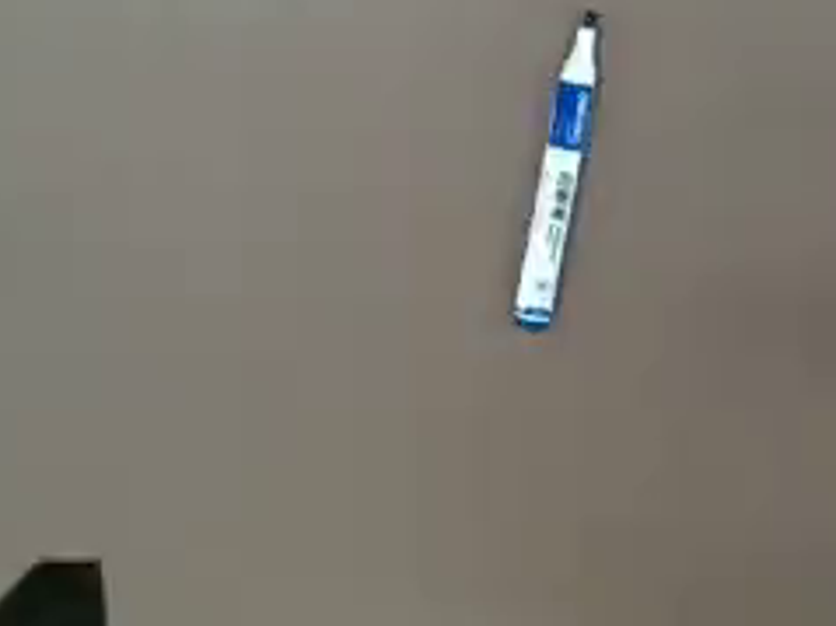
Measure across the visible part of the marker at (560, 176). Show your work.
Real span ≈ 13.6 cm
Opposite edges: (531, 326), (593, 10)
Span in pixels = sqrt((593 - 531)^2 + (326 - 10)^2) = 322 px
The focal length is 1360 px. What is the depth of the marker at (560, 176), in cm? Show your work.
Distance from the camera = focal length * real span / span in pixels = 1360 * 13.6 / 322 = 57.4 cm
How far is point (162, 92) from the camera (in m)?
0.583
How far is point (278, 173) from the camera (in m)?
0.585
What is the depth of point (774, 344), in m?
0.587
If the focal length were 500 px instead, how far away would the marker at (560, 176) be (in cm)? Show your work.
Distance from the camera = focal length * real span / span in pixels = 500 * 13.6 / 322 = 21.1 cm
